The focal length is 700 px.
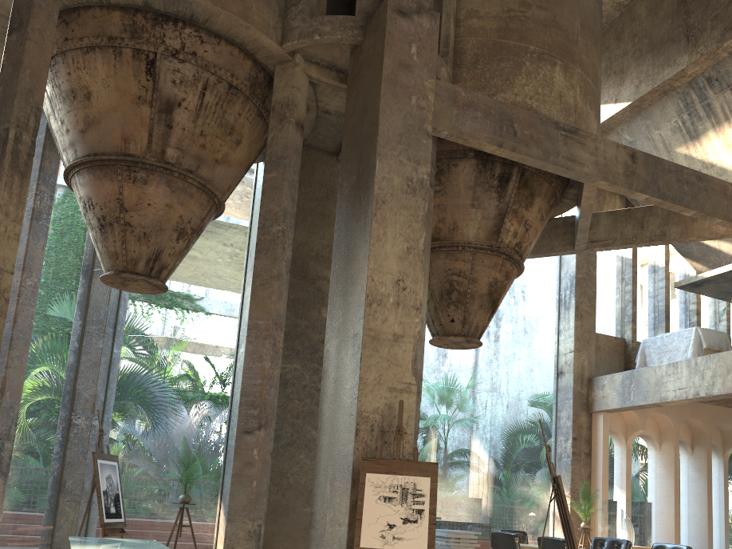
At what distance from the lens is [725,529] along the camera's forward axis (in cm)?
1488

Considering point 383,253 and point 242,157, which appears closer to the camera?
point 383,253

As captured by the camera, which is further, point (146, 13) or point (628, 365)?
point (628, 365)

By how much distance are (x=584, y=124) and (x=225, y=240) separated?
40828 mm

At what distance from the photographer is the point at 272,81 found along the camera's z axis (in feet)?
30.8

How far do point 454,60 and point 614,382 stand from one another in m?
7.21

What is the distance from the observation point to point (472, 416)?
5507 cm

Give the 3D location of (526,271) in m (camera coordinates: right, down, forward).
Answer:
(13.71, -0.21, 60.21)

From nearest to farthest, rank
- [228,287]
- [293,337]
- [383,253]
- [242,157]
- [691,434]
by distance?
1. [383,253]
2. [242,157]
3. [293,337]
4. [691,434]
5. [228,287]

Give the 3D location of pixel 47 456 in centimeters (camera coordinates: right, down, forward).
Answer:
(-1783, 1010, 3852)

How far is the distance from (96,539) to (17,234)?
3.27m

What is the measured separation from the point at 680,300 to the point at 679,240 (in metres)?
45.8

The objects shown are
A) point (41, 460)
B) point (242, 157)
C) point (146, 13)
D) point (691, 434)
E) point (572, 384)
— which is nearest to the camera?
point (146, 13)

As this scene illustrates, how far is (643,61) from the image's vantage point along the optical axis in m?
14.5

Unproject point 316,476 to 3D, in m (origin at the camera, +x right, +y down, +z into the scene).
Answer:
(-0.53, 2.13, 7.21)

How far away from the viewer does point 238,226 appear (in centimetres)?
4845

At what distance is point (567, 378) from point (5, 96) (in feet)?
36.4

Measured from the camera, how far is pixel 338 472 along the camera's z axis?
6.66 m

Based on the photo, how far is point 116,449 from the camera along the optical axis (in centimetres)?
3904

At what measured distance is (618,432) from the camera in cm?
1440

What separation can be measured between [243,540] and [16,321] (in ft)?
15.4

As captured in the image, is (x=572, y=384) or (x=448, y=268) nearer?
(x=448, y=268)

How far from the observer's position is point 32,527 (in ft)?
107
